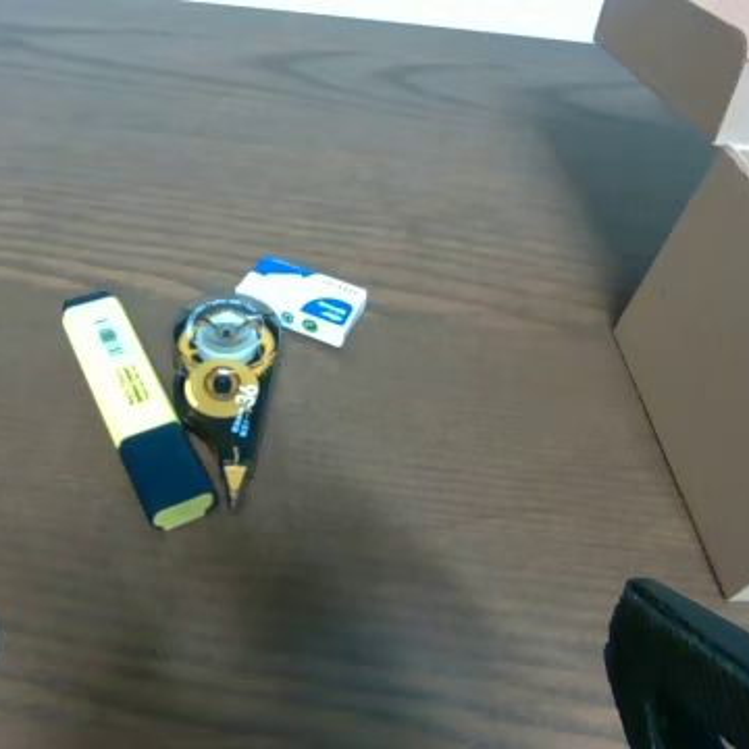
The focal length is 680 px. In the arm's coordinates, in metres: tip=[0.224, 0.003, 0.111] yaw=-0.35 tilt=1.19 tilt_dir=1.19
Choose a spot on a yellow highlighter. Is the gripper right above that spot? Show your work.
Yellow highlighter: at (171, 481)
Going straight down, the gripper lands: below the picture
Error right in the picture ≈ -0.032 m
Error up in the picture ≈ 0.091 m
Picture right, in the arm's axes = (cos(yaw), sin(yaw)) = (cos(-0.35), sin(-0.35)) = (0.939, -0.343)
Picture up, in the arm's axes = (-sin(yaw), cos(yaw)) = (0.343, 0.939)
Move = error right × picture right + error up × picture up = -0.032 × (0.939, -0.343) + 0.091 × (0.343, 0.939) = (0.001, 0.096) m
New position = tip + move = (0.224, 0.003) + (0.001, 0.096) = (0.225, 0.099) m
Distance to move = √(0.001² + 0.096²) = 0.096 m
Lined up (within 0.02 m)? 0.096 ≥ 0.02, so no
